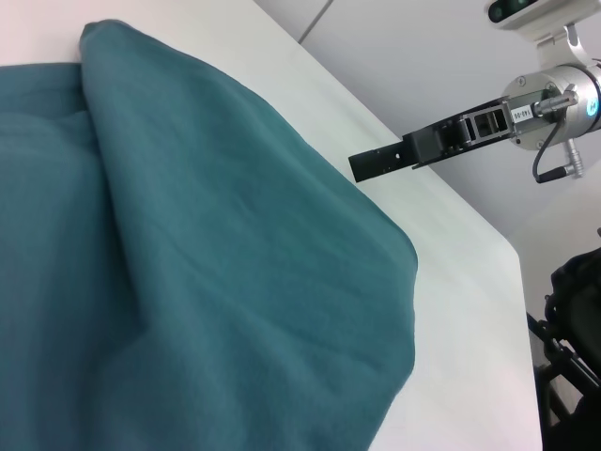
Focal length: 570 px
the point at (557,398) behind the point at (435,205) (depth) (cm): 163
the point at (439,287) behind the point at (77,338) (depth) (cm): 28
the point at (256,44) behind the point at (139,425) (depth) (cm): 41
